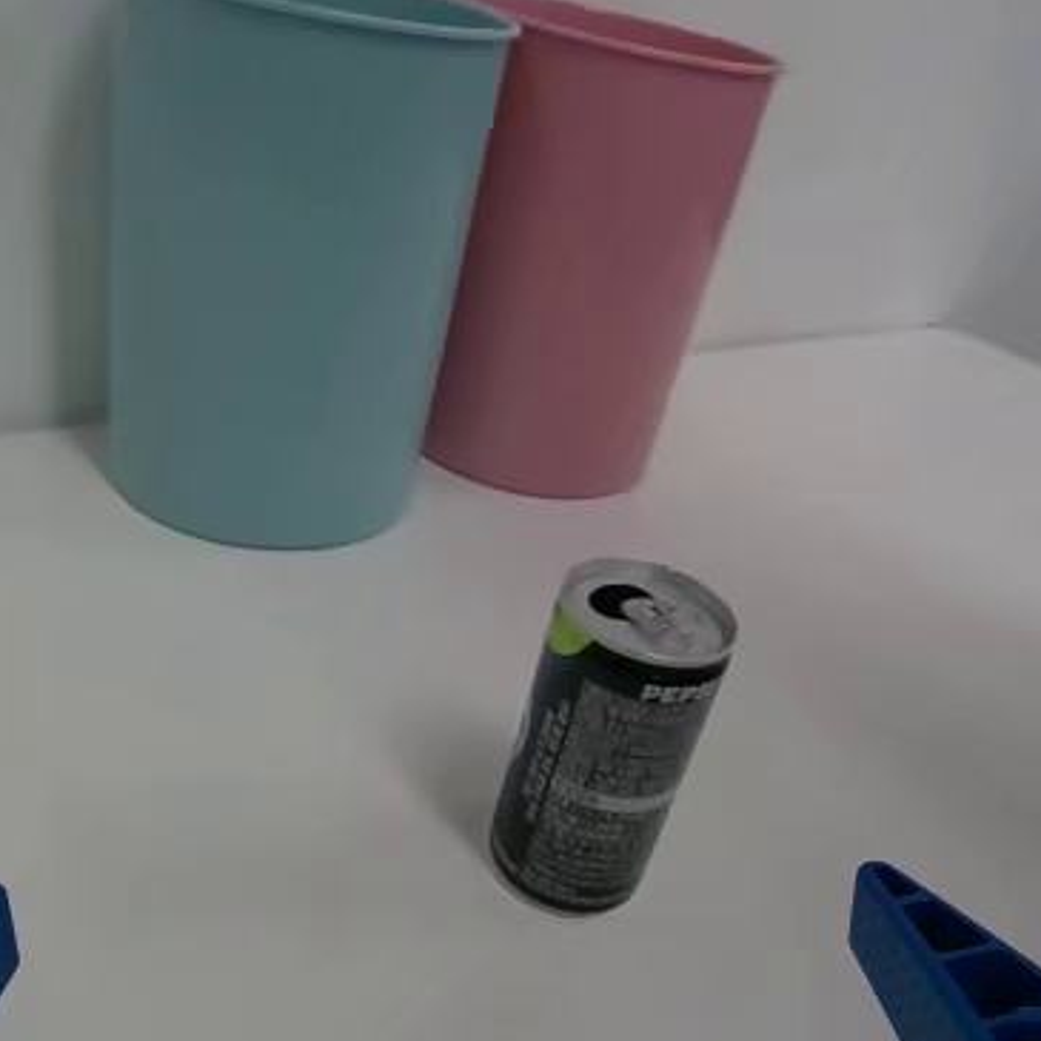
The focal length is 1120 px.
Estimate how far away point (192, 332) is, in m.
0.454
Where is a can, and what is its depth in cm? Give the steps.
Pixel: (608, 742)
Edge pixels: (551, 907), (664, 568)
Span in the image = √((664 - 551)² + (907 - 568)²) = 357 px
Real span ≈ 11.1 cm
Depth = focal length × real span / span in the image = 1120 × 11.1 / 357 = 34.8 cm
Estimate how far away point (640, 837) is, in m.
0.340
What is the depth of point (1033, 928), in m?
0.386
